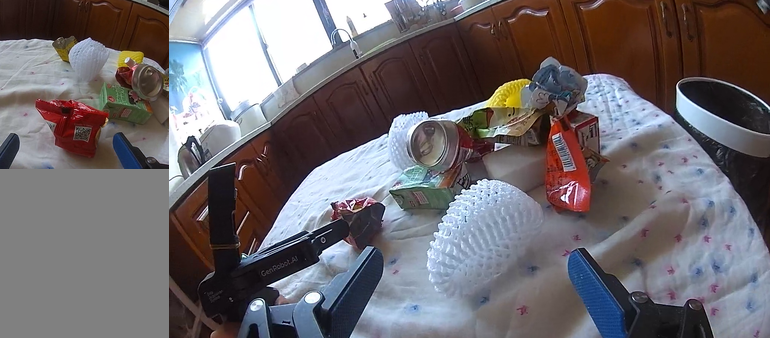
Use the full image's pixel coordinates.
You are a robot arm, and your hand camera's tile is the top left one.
**Question:** camera distance: the yellow-gold wrapper @ (65, 48) less than point (30, 46)?
a) No
b) Yes
**Answer:** b)

**Question:** Of point (0, 72) and point (26, 64), which has the smaller depth?
a) point (0, 72)
b) point (26, 64)
**Answer:** a)

**Question:** Which of the two, point (28, 16) or the red snack packet @ (74, 125), is further from the camera?
a) the red snack packet @ (74, 125)
b) point (28, 16)
**Answer:** b)

**Question:** Which is farther away in this picture, point (76, 47) or point (136, 101)?
a) point (76, 47)
b) point (136, 101)
**Answer:** a)

**Question:** depth of the metal can @ (147, 81)
a) 19 centimeters
b) 40 centimeters
c) 27 centimeters
d) 60 centimeters
**Answer:** a)

